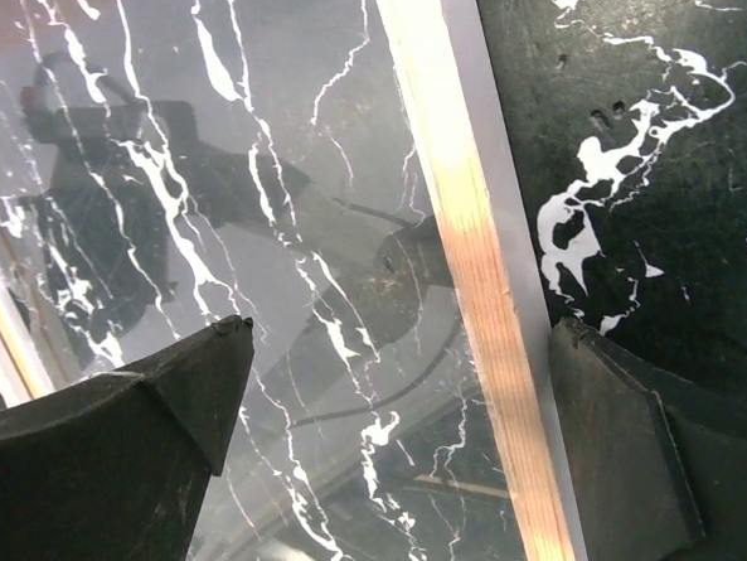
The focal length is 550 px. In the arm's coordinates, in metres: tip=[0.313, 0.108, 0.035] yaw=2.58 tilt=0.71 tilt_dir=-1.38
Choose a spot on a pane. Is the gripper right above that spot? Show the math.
Pane: at (205, 194)
Where the gripper would land: (436, 296)
Gap right in the picture ≈ -0.096 m
Gap up in the picture ≈ 0.021 m
Picture right, in the arm's axes = (cos(yaw), sin(yaw)) = (cos(2.58), sin(2.58)) = (-0.846, 0.533)
Picture up, in the arm's axes = (-sin(yaw), cos(yaw)) = (-0.533, -0.846)
Move = gap right × picture right + gap up × picture up = -0.096 × (-0.846, 0.533) + 0.021 × (-0.533, -0.846) = (0.070, -0.069) m
Target = tip + move = (0.313, 0.108) + (0.070, -0.069) = (0.383, 0.039) m
Length of the move = √(0.070² + (-0.069)²) = 0.098 m
Lined up (within 0.02 m)? 0.098 ≥ 0.02, so no
